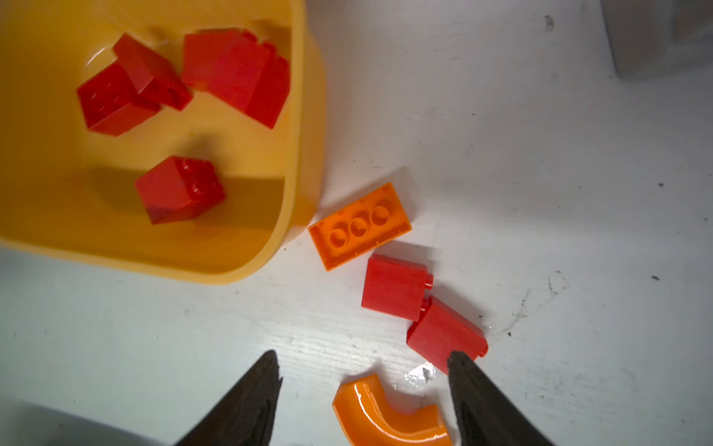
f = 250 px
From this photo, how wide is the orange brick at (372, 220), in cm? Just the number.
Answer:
3.2
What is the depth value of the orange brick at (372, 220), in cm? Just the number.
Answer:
16.2
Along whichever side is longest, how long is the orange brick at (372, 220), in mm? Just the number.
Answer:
63
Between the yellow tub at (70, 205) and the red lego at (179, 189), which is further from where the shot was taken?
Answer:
yellow tub
